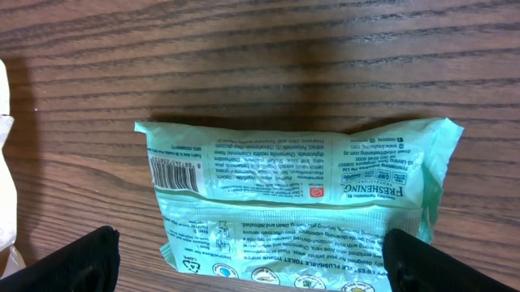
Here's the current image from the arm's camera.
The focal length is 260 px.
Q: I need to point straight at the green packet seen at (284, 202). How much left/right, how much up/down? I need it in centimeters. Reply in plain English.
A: 1.1 centimeters to the right and 0.7 centimeters up in the gripper frame.
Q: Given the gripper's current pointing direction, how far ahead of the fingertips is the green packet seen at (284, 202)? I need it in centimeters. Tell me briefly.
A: About 1.4 centimeters.
